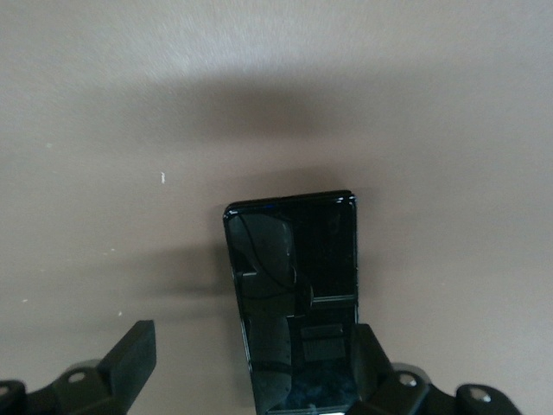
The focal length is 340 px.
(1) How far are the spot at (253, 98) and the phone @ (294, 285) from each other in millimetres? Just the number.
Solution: 104
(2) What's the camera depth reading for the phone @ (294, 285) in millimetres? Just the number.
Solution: 191
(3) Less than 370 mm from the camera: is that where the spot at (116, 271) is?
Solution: yes
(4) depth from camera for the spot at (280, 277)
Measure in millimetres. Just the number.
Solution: 189
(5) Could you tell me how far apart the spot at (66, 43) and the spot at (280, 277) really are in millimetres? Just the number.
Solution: 154
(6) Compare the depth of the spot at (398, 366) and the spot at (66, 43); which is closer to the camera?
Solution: spot at (66, 43)
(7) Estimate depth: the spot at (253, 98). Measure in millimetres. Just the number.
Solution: 163
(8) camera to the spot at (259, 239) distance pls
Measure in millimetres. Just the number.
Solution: 180
